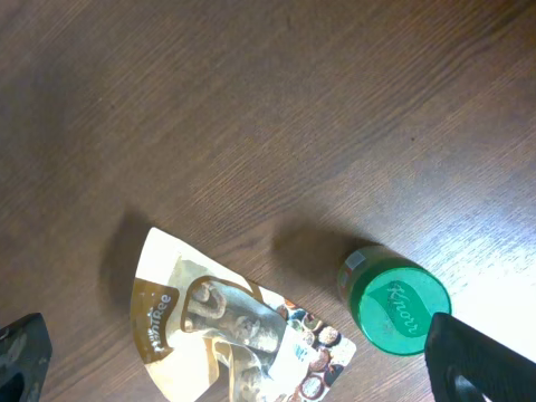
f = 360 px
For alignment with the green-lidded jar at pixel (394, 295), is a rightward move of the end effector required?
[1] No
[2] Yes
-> 2
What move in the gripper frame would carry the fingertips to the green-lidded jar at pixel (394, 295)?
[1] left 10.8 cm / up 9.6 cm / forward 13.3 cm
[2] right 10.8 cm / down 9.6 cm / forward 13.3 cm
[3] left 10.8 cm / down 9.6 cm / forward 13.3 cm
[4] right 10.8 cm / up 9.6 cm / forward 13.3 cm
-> 2
